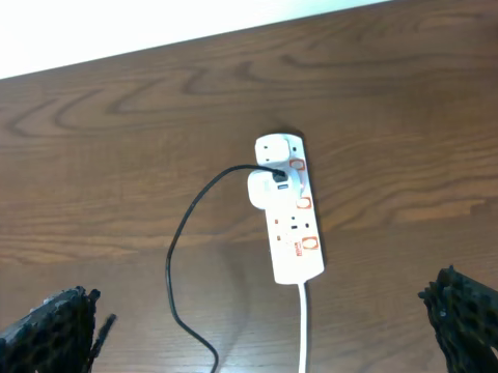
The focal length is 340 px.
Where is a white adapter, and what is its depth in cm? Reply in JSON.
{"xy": [282, 197], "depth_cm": 42.9}
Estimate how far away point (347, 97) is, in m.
0.511
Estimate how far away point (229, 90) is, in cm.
54.5
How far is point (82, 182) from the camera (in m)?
0.548
